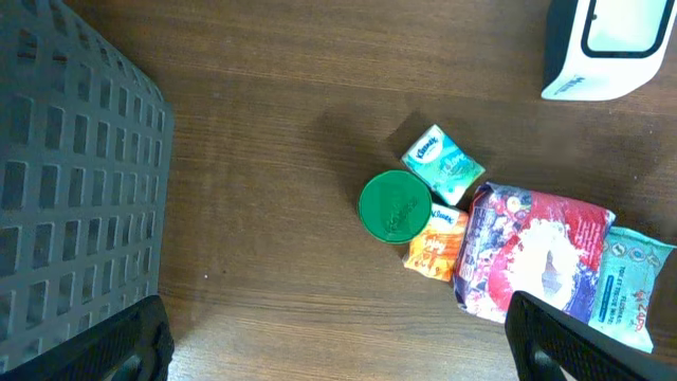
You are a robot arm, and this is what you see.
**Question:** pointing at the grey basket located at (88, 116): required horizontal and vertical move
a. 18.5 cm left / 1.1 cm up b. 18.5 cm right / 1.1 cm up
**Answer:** a.

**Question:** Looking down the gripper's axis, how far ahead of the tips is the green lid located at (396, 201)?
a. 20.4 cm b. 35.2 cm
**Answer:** a.

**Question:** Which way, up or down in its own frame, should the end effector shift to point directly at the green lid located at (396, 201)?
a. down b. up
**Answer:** a.

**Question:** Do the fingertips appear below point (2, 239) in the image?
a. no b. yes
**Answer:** b.

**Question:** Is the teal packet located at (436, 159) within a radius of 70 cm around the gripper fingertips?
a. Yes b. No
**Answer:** a.

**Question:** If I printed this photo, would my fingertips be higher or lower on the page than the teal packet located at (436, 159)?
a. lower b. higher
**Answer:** a.

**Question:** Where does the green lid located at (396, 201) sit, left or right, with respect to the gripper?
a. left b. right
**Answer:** b.

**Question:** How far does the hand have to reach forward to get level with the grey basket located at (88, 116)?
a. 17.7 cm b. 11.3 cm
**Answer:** a.

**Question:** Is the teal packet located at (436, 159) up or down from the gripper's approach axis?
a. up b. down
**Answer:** b.

